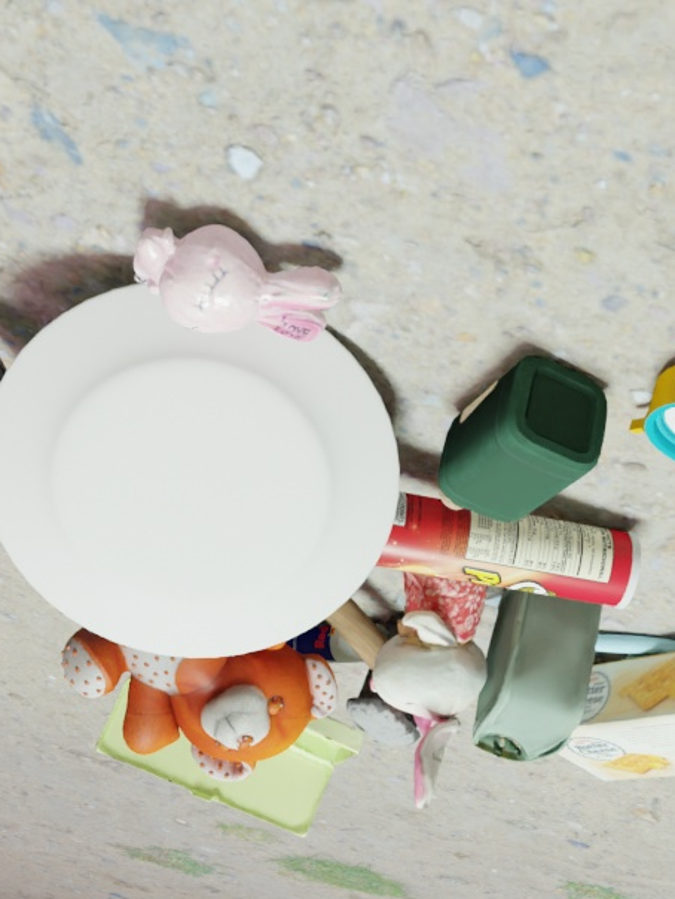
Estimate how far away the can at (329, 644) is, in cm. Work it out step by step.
Edges: (287, 641), (361, 660)
True size ≈ 6.4 cm
Size in pixels = √((361 - 287)² + (660 - 641)²) = 76 px
Focal length ≈ 1360 px
Distance from the camera = focal length · true size / size in pixels = 1360 · 6.4 / 76 = 114.5 cm
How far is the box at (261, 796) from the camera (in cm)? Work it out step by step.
Edges: (113, 701), (328, 783)
True size ≈ 18.4 cm
Size in pixels = √((328 - 113)² + (783 - 701)²) = 230 px
Distance from the camera = focal length · true size / size in pixels = 1360 · 18.4 / 230 = 108.8 cm
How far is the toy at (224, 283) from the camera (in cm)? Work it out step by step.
Edges: (137, 245), (324, 328)
True size ≈ 10.9 cm
Size in pixels = √((324 - 137)² + (328 - 245)²) = 205 px
Distance from the camera = focal length · true size / size in pixels = 1360 · 10.9 / 205 = 72.3 cm
